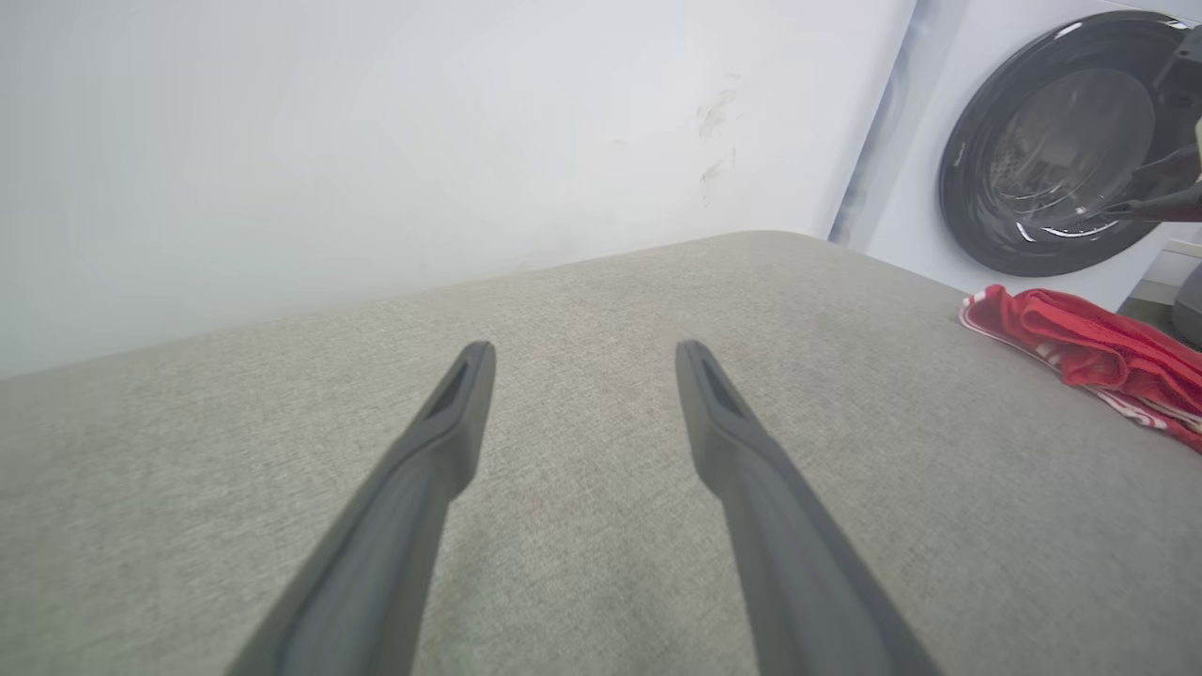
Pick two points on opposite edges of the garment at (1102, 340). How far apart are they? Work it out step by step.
Physical size ≈ 5.6 cm
Opposite edges: (1077, 387), (1116, 315)
Size in pixels = √((1116 − 1077)² + (387 − 315)²) = 82 px
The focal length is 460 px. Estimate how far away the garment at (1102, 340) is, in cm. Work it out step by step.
Depth = focal length × physical size / size in pixels = 460 × 5.6 / 82 = 31.4 cm
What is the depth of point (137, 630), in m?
0.12
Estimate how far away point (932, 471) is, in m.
0.22
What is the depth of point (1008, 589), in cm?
17.1
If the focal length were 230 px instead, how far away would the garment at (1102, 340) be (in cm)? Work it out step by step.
Depth = focal length × physical size / size in pixels = 230 × 5.6 / 82 = 15.7 cm
